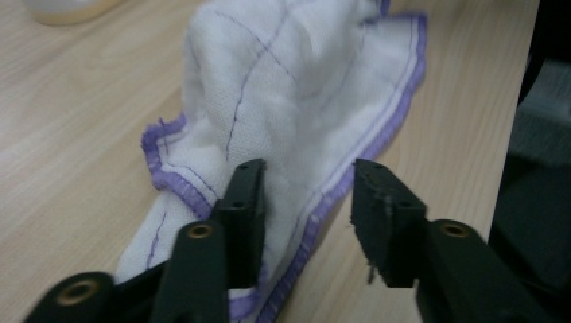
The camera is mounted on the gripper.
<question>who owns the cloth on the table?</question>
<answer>I can't tell who owns it from the photo.</answer>
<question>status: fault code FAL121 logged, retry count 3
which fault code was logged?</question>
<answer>The logged fault code is FAL121.</answer>
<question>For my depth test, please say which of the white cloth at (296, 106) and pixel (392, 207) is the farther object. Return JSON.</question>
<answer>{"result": "white cloth at (296, 106)"}</answer>
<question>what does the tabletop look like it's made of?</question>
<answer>Light wood or wood-look laminate</answer>
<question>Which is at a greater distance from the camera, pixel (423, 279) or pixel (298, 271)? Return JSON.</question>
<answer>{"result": "pixel (298, 271)"}</answer>
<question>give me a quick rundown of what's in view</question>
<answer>A white cloth with purple edging and thin purple lines lies crumpled on a light wood-grain table, between two black gripper fingers. The bottom of a pale object shows at the top left. The area past the table edge on the right is dark, with something greyish in it.</answer>
